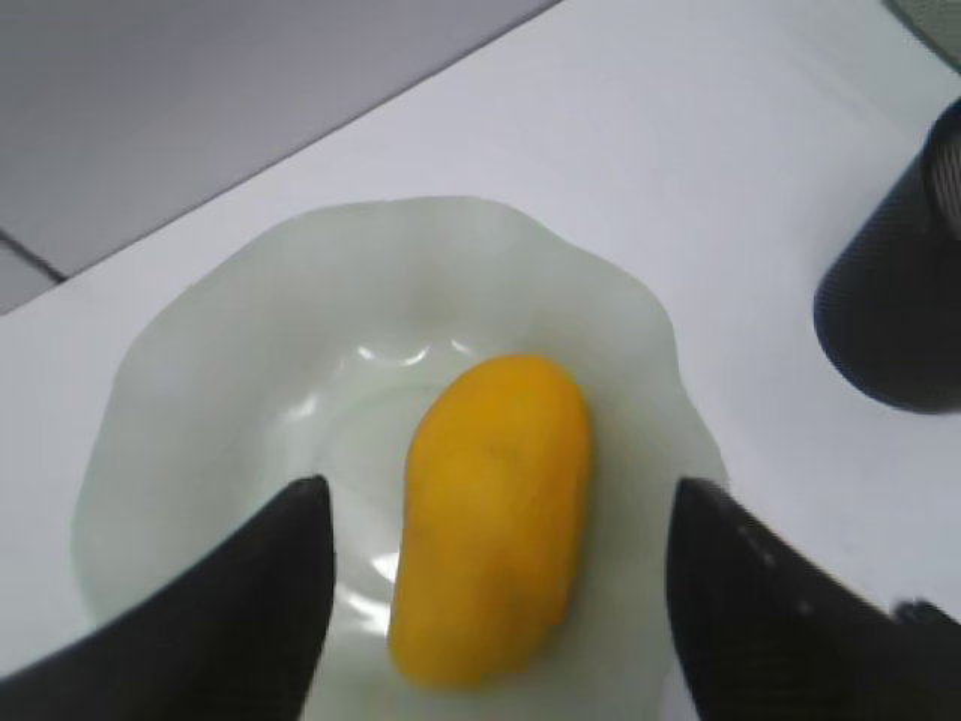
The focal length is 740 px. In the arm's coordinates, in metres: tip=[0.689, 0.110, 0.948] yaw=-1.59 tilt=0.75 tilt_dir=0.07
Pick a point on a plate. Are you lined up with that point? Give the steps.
Plate: pixel (225, 344)
Spot straight below the gripper: (520, 587)
Gap right in the picture ≈ -0.111 m
Gap up in the picture ≈ 0.087 m
Picture right, in the arm's axes = (cos(yaw), sin(yaw)) = (cos(-1.59), sin(-1.59)) = (-0.019, -1.000)
Picture up, in the arm's axes = (-sin(yaw), cos(yaw)) = (1.000, -0.019)
Move = gap right · picture right + gap up · picture up = -0.111 · (-0.019, -1.000) + 0.087 · (1.000, -0.019) = (0.089, 0.109) m
New position = tip + move = (0.689, 0.110) + (0.089, 0.109) = (0.778, 0.219) m
Distance to move = √(0.089² + 0.109²) = 0.141 m
Lined up (within 0.02 m)? 0.141 ≥ 0.02, so no
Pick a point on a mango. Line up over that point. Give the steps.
Mango: pixel (494, 509)
Spot straight below the gripper: (520, 587)
Gap right in the picture ≈ -0.007 m
Gap up in the picture ≈ 0.023 m
Picture right, in the arm's axes = (cos(yaw), sin(yaw)) = (cos(-1.59), sin(-1.59)) = (-0.019, -1.000)
Picture up, in the arm's axes = (-sin(yaw), cos(yaw)) = (1.000, -0.019)
Move = gap right · picture right + gap up · picture up = -0.007 · (-0.019, -1.000) + 0.023 · (1.000, -0.019) = (0.023, 0.007) m
New position = tip + move = (0.689, 0.110) + (0.023, 0.007) = (0.712, 0.117) m
Distance to move = √(0.023² + 0.007²) = 0.024 m
Lined up before the move (within 0.02 m)? 0.024 ≥ 0.02, so no
